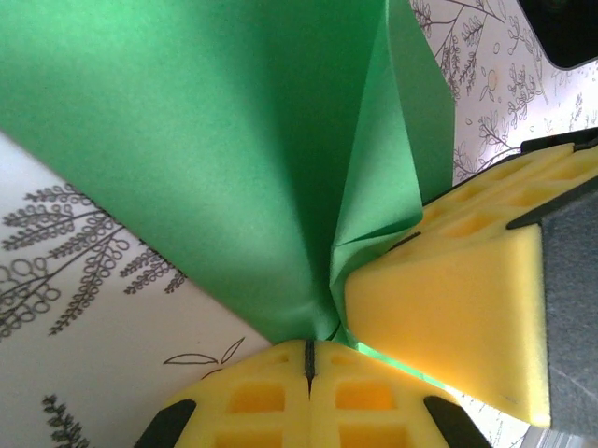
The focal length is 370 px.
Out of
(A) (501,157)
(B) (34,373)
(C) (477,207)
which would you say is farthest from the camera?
(A) (501,157)

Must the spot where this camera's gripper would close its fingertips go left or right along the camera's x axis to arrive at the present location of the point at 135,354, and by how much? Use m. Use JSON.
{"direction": "left", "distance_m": 0.033}

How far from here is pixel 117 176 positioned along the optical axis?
61 millimetres

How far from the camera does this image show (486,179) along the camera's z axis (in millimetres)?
98

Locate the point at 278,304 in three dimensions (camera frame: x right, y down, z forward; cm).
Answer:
(-0.6, 1.9, 8.7)

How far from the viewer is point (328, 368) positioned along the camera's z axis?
74 mm

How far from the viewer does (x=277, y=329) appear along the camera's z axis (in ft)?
0.290

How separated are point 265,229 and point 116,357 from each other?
38mm

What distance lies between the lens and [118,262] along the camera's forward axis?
6.3 centimetres

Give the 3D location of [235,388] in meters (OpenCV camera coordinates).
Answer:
(-0.013, 0.031, 0.069)

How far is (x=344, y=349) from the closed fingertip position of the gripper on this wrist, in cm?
1.4

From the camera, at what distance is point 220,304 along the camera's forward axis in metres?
0.078

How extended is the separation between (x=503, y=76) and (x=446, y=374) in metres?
0.150

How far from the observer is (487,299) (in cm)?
6.1

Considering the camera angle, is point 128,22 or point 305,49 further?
point 305,49

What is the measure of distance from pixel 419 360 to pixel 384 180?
0.037 m

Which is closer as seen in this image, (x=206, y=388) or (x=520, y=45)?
(x=206, y=388)

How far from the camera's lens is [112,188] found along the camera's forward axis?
0.201 feet

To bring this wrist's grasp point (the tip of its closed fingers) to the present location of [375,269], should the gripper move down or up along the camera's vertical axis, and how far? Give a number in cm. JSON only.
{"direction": "up", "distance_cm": 2.5}

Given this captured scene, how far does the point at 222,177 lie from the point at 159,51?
0.025 metres

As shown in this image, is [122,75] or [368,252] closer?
[122,75]

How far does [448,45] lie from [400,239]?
8.5cm

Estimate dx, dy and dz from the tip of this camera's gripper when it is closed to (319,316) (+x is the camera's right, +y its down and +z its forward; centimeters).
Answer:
(0.3, -1.0, 0.2)

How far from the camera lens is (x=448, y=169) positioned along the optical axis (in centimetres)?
13.7

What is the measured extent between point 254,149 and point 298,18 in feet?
0.108

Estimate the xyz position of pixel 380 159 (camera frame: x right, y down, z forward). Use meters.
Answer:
(0.017, -0.014, 0.077)

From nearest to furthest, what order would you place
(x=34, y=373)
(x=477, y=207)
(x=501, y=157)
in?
(x=34, y=373) < (x=477, y=207) < (x=501, y=157)
